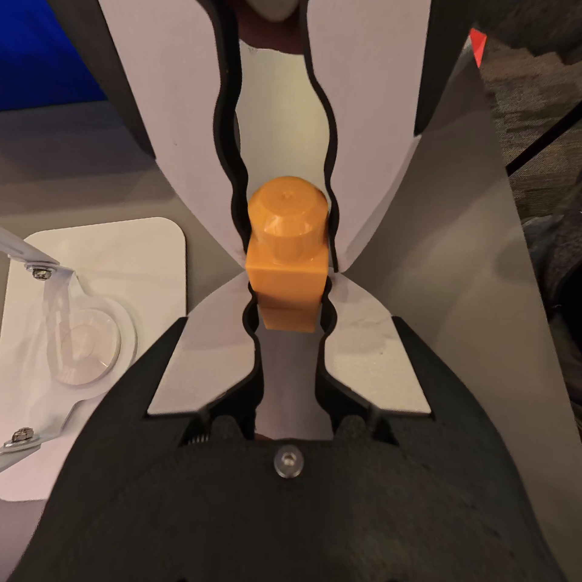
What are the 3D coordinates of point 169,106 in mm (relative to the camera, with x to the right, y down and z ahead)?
(-34, -51, 68)

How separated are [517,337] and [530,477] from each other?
9.9 cm

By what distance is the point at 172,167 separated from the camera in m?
0.079

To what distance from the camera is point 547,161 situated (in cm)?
104.9

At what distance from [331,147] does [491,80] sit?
171.9cm

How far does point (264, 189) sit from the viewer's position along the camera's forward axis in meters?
0.080

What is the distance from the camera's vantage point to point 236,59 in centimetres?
6.8

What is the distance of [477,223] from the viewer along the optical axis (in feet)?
0.697

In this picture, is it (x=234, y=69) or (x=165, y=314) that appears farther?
(x=165, y=314)

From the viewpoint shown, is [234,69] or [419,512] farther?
[234,69]

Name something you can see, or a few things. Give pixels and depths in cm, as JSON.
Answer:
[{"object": "grey tabletop", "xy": [441, 252], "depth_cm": 21.0}]

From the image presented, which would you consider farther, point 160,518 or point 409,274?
point 409,274

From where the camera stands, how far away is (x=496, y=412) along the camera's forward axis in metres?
0.184

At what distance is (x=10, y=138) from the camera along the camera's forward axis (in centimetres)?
26.3

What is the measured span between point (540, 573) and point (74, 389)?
0.273 metres

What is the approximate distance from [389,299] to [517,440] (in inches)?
5.34

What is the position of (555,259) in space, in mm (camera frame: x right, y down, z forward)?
(279, -33, 257)

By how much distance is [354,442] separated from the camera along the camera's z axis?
0.170ft
